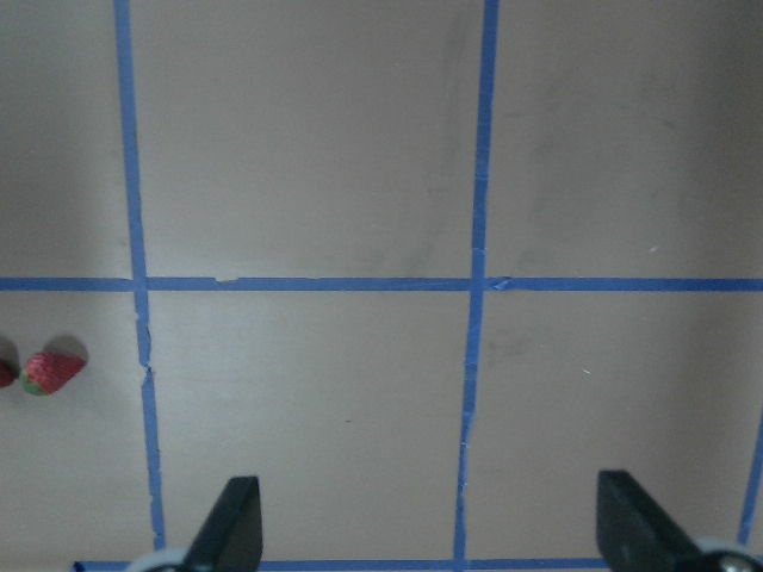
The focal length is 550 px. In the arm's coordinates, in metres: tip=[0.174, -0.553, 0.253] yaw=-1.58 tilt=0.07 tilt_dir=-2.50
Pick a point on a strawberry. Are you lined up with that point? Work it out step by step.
Strawberry: pixel (49, 370)
Going straight down, the gripper lands at: (388, 312)
Gap right in the picture ≈ -0.238 m
Gap up in the picture ≈ -0.030 m
Picture right, in the arm's axes = (cos(yaw), sin(yaw)) = (cos(-1.58), sin(-1.58)) = (-0.009, -1.000)
Picture up, in the arm's axes = (-sin(yaw), cos(yaw)) = (1.000, -0.009)
Move = gap right * picture right + gap up * picture up = -0.238 * (-0.009, -1.000) + (-0.030) * (1.000, -0.009) = (-0.028, 0.238) m
Goal = tip + move = (0.174, -0.553) + (-0.028, 0.238) = (0.146, -0.315) m
Length of the move = sqrt((-0.028)^2 + 0.238^2) = 0.240 m
Lined up (within 0.02 m)? 0.240 >= 0.02, so no
